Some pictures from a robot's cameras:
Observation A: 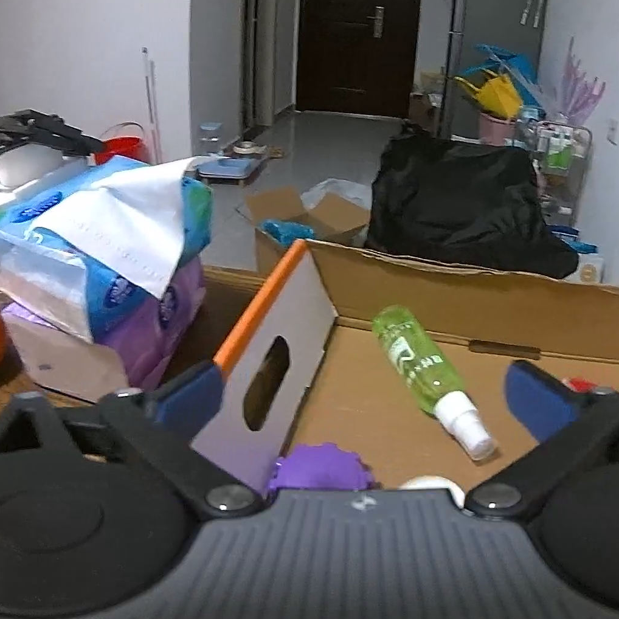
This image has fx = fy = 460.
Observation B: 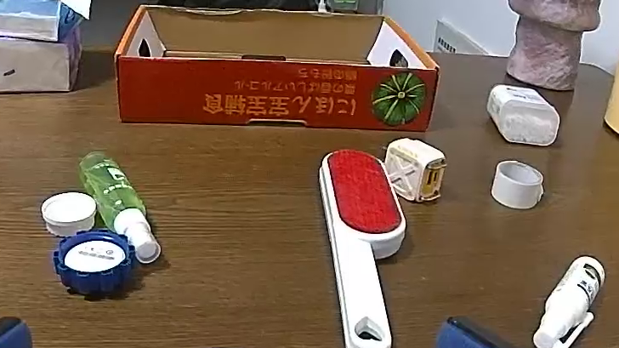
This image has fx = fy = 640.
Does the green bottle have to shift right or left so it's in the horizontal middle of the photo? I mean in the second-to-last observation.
Left
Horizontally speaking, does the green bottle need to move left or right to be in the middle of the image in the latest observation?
Right
